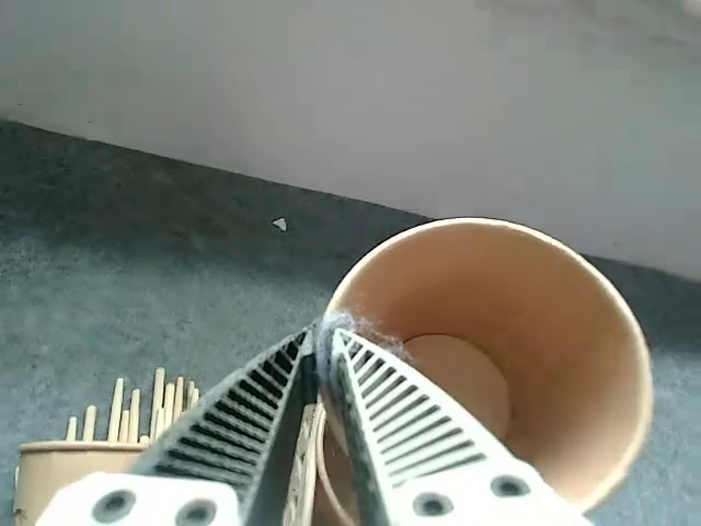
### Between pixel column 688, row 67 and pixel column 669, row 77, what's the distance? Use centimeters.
1.3

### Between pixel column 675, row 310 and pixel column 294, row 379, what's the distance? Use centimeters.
49.7

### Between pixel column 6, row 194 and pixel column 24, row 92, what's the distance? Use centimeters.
8.1

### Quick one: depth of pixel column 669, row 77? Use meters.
0.354

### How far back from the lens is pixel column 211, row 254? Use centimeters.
35.8

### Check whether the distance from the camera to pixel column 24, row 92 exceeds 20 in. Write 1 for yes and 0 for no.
0

